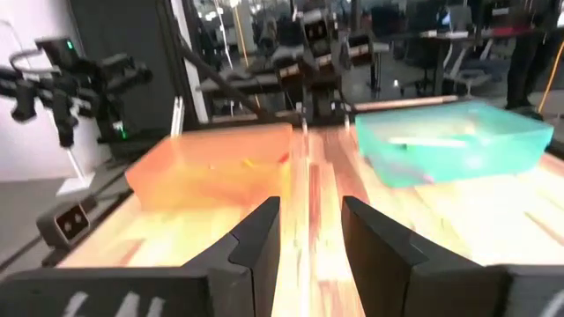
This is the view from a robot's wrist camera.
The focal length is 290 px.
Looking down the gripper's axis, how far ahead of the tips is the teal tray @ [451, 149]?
Roughly 28.0 centimetres.
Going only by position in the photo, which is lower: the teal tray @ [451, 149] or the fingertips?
In the photo, the fingertips appear lower than the teal tray @ [451, 149].
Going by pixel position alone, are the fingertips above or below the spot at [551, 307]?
In the shot, the fingertips are above the spot at [551, 307].
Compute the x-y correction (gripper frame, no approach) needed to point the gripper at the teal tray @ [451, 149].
Move the gripper 21.7 centimetres right and 7.1 centimetres down.
